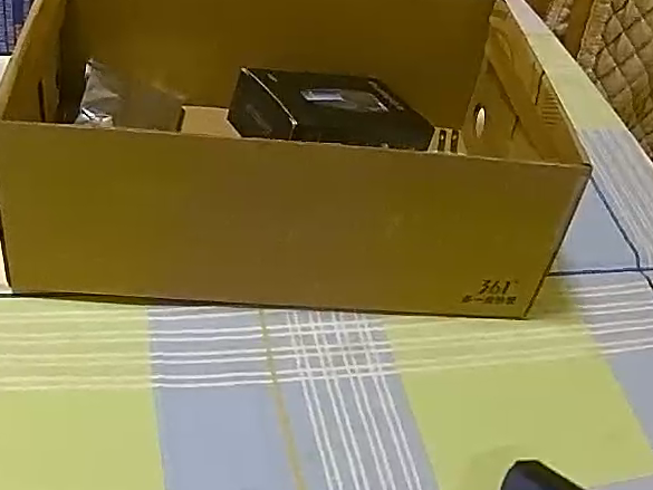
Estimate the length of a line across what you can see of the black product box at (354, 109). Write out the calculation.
True span ~ 13.8 cm
Endpoints: (231, 100), (421, 115)
Apparent span = sqrt((421 - 231)**2 + (115 - 100)**2) = 191 px
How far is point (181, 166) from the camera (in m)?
0.429
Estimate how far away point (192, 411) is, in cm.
45.2
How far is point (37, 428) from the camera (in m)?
0.433
